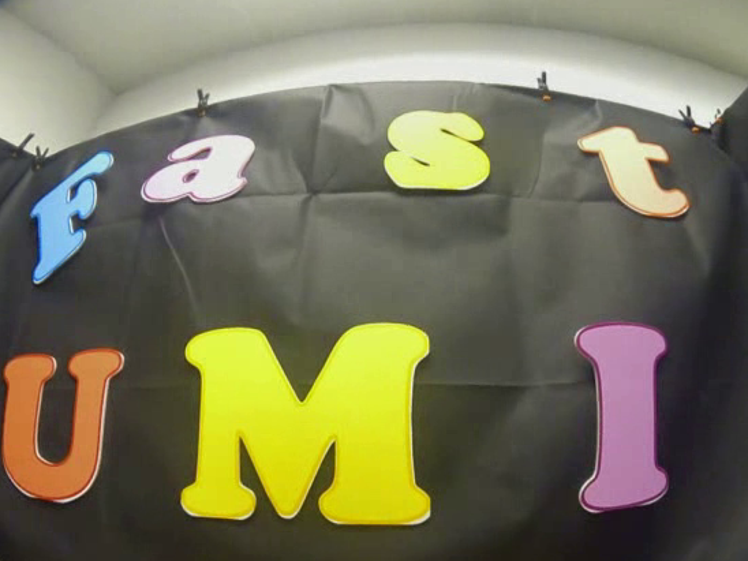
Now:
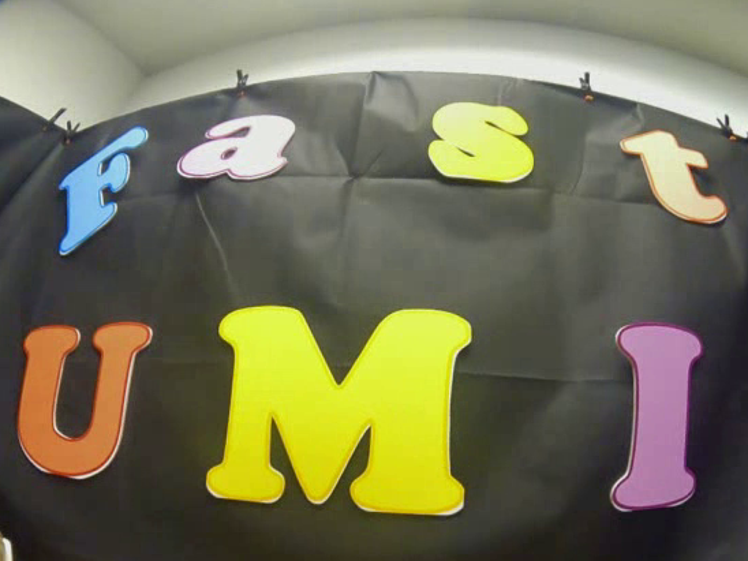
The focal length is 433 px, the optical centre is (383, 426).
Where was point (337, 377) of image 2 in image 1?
[300, 394]
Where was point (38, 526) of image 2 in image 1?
[26, 548]
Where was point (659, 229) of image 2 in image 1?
[620, 227]
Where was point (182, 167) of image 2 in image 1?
[146, 191]
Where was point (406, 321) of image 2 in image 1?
[364, 335]
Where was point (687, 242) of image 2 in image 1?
[649, 238]
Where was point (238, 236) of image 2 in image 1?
[200, 259]
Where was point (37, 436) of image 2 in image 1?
[21, 462]
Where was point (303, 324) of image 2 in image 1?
[265, 343]
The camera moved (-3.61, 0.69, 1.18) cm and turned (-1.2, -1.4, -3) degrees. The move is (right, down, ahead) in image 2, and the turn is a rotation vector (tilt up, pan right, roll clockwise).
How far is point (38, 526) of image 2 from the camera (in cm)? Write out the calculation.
Match in image 1: (26, 548)
Lens distortion: too large to triangulate
Depth by eye ≈ 61.4 cm
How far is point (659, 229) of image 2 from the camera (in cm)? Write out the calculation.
Match in image 1: (620, 227)
Lens distortion: too large to triangulate
Depth by eye ≈ 56.9 cm
